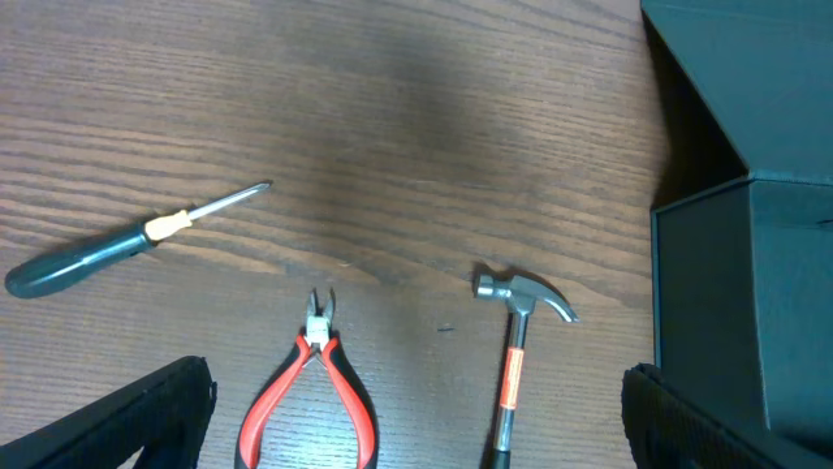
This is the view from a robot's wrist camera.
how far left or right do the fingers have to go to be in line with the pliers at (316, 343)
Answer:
6.1 centimeters left.
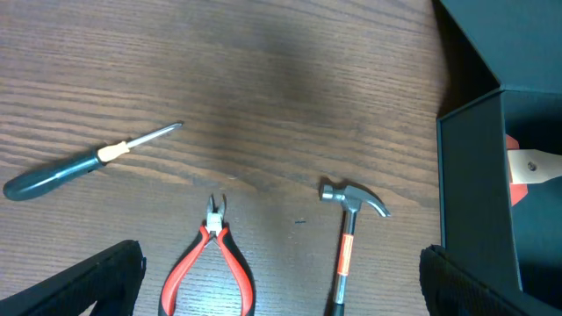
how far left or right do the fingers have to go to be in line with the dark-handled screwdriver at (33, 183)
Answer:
20.4 centimeters left.
